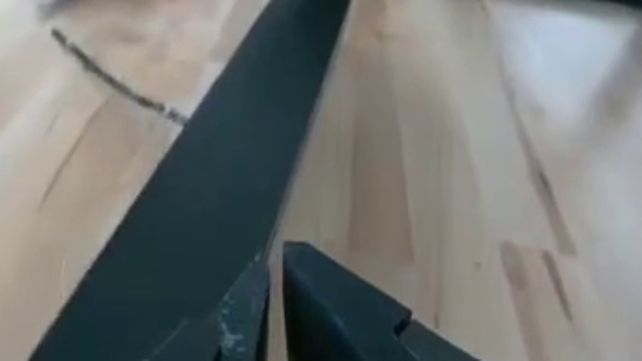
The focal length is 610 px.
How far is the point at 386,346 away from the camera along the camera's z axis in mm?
69

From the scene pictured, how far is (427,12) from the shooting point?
0.578 metres

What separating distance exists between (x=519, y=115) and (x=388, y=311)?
1.294ft

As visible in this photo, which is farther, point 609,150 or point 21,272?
point 609,150

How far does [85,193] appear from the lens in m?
0.280

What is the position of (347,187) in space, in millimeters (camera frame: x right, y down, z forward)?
(13, 4, 334)

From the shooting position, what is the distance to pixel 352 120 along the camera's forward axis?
1.287 feet

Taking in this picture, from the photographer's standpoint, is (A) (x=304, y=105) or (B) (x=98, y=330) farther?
(A) (x=304, y=105)

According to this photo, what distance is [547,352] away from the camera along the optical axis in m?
0.275

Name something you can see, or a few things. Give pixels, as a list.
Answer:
- cable [115,83]

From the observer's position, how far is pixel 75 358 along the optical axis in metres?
0.159

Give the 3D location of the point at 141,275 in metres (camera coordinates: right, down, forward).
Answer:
(-0.057, 0.030, 0.188)

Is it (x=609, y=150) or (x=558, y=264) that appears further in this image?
(x=609, y=150)

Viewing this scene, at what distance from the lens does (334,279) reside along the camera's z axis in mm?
88

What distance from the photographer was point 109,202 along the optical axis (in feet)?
0.917

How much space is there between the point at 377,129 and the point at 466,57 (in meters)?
0.162

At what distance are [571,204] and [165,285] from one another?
10.40 inches

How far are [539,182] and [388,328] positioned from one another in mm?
331
